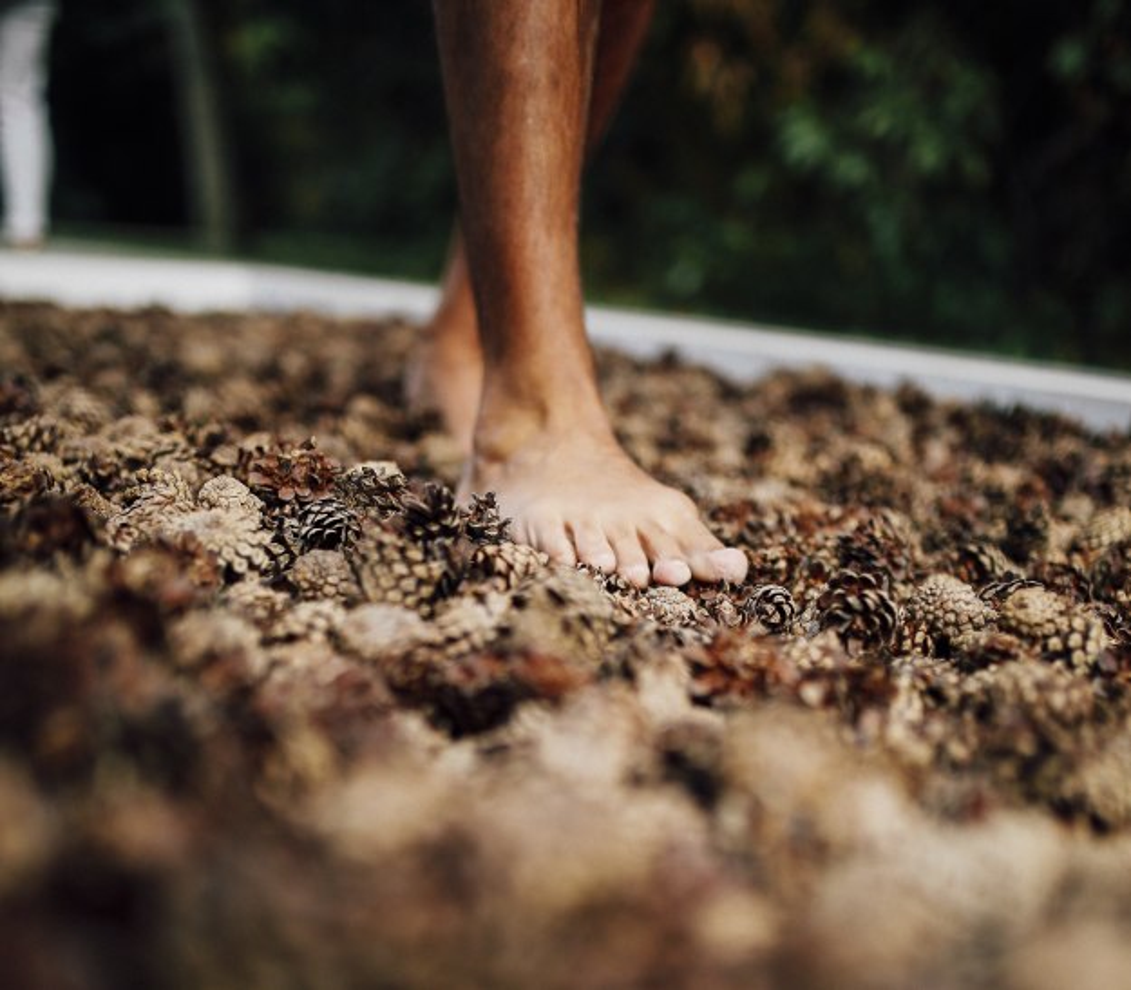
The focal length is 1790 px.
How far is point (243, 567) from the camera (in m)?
0.827
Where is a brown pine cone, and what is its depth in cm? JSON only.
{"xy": [1054, 627], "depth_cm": 83.2}
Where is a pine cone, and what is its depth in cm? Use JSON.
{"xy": [227, 538], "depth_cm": 83.3}
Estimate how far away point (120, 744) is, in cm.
61.0
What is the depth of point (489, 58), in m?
0.983
